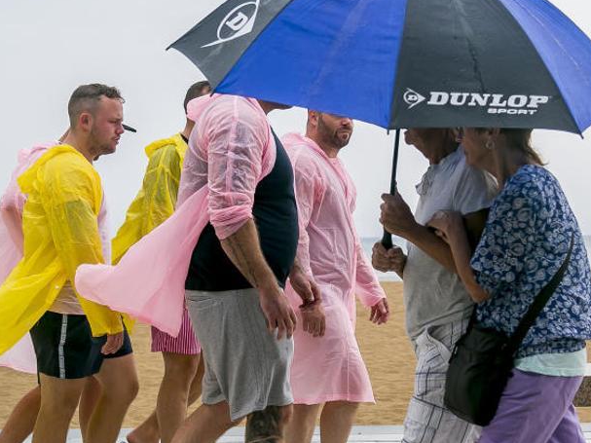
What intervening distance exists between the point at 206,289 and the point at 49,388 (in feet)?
4.16

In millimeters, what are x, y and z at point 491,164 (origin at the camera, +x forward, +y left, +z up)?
(3399, -601, 177)

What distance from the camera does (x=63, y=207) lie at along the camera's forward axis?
457cm

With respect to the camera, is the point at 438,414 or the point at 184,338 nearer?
the point at 438,414

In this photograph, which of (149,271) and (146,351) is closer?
(149,271)

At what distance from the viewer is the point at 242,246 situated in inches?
142

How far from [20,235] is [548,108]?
2.74 metres

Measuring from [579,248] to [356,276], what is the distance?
7.14ft

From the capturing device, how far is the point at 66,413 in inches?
187

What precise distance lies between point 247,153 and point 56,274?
140 centimetres

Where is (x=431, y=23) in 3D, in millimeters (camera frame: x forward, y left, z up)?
(3334, -410, 595)

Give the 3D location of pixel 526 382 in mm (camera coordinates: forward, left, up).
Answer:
(3180, -664, -463)

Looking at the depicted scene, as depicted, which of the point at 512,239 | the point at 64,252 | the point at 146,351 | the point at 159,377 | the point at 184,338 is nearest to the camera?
the point at 512,239

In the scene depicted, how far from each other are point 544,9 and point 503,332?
1199mm

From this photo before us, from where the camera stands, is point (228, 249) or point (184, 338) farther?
point (184, 338)

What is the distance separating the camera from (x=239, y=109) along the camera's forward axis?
377 cm

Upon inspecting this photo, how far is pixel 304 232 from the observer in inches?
181

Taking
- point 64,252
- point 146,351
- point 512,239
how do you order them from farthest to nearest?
point 146,351 → point 64,252 → point 512,239

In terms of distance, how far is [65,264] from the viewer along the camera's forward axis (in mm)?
4609

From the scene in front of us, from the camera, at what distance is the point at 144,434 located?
5694 millimetres

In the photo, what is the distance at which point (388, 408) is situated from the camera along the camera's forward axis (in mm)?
8292

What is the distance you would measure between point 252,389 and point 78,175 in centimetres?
140

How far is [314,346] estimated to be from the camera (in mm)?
4835
